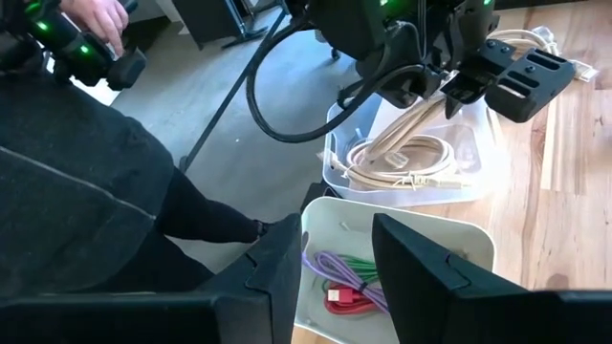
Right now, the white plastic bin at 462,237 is 0.238 m from the gripper tips.
